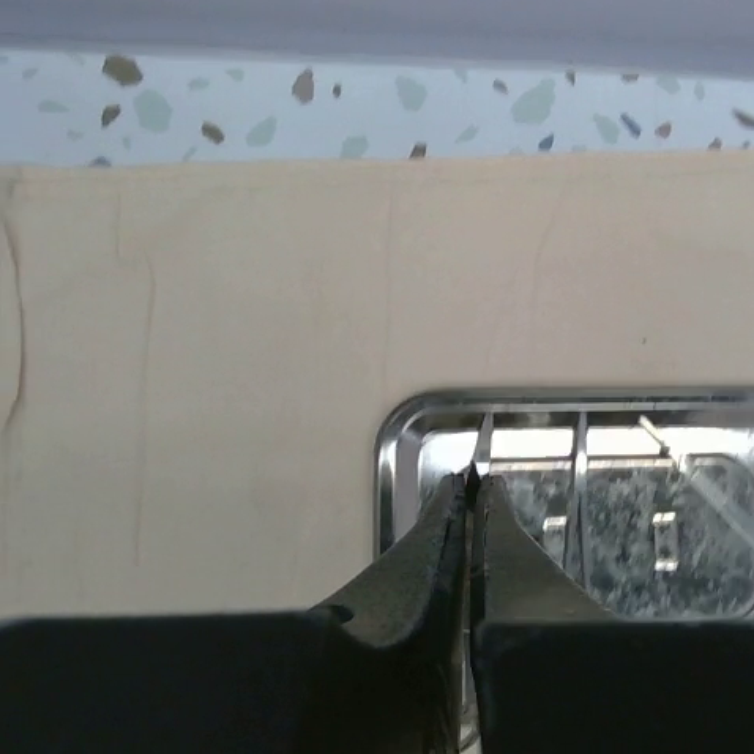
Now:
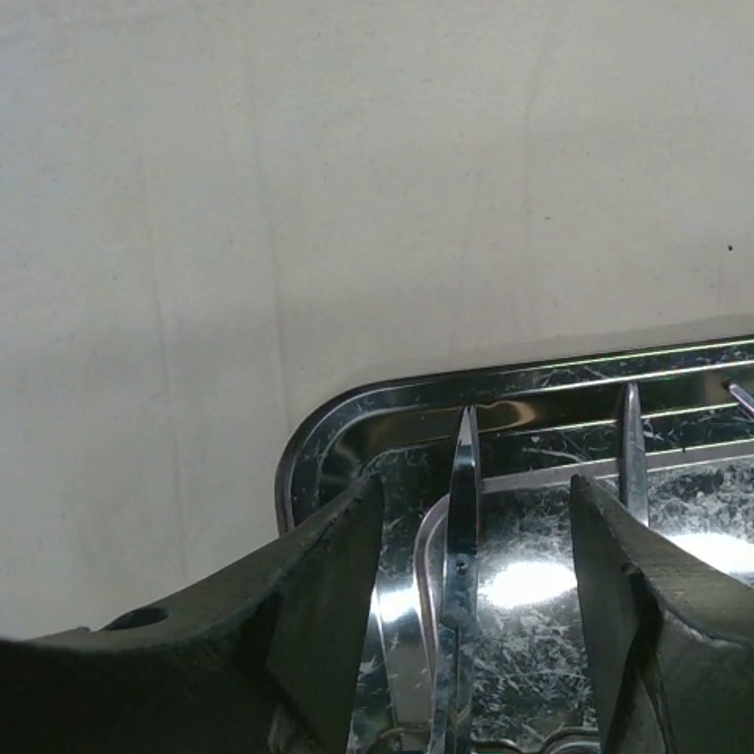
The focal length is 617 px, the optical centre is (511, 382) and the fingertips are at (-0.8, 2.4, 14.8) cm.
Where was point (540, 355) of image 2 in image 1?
[531, 389]
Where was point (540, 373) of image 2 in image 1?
[530, 399]
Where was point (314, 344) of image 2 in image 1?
[400, 369]
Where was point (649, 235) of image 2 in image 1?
[600, 328]
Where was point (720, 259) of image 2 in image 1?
[639, 345]
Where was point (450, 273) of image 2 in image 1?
[485, 338]
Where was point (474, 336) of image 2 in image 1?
[494, 374]
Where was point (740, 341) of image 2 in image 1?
[647, 393]
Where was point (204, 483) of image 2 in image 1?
[323, 445]
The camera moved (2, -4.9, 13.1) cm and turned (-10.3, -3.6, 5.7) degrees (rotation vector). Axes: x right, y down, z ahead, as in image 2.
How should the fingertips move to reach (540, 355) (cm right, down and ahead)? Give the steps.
Same point in image 1: (531, 389)
Lens distortion: small
Without the rotation = (531, 389) rotated by (10.3, 3.6, -5.7) degrees = (566, 273)
Parallax in y = 273 - 355 = -82 px
Pixels from centre = 273 - 382 = -109 px
Depth = (focal length × move down - pixels from centre × move ahead) / parallax = (617 × (-4.9) - (-109) × 13.1) / (-82) = (-3023.3 - (-1427.9)) / (-82) = -1595.4 / (-82) = 19.5 cm
Right of the camera = (x - centre x) × depth / focal length = (540 - 511) × 19.5 / 617 = 0.9 cm
Down from the camera = (y - centre y) × depth / focal length = (355 - 382) × 19.5 / 617 = -0.9 cm
From the fingertips = (right, down, depth) - fingertips = (0.9, -0.9, 19.5) - (-0.8, 2.4, 14.8) = (1.7, -3.3, 4.7) cm
Between the fingers? no
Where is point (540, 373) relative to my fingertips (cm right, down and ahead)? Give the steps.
Same point in image 1: (530, 399)
Lens distortion: small
Without the rotation = (530, 399) rotated by (10.3, 3.6, -5.7) degrees = (565, 283)
Parallax in y = 283 - 373 = -90 px
Pixels from centre = 283 - 382 = -99 px
Depth = (focal length × move down - pixels from centre × move ahead) / parallax = (617 × (-4.9) - (-99) × 13.1) / (-90) = (-3023.3 - (-1296.9)) / (-90) = -1726.4 / (-90) = 19.2 cm
Right of the camera = (x - centre x) × depth / focal length = (540 - 511) × 19.2 / 617 = 0.9 cm
Down from the camera = (y - centre y) × depth / focal length = (373 - 382) × 19.2 / 617 = -0.3 cm
From the fingertips = (right, down, depth) - fingertips = (0.9, -0.3, 19.2) - (-0.8, 2.4, 14.8) = (1.7, -2.7, 4.4) cm
Between the fingers? no
